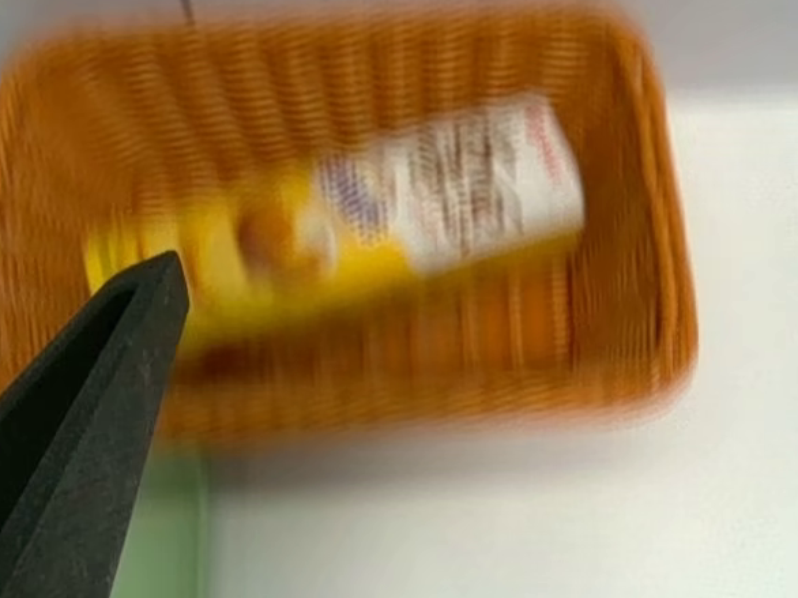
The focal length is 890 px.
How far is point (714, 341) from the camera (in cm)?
44.8
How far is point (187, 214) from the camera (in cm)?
39.0
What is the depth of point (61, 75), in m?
0.414
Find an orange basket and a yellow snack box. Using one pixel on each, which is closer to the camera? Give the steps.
Orange basket: at (149, 116), depth ≈ 44.6 cm
Yellow snack box: at (379, 218), depth ≈ 38.9 cm
Compare the depths: 38.9 < 44.6
Closer: yellow snack box
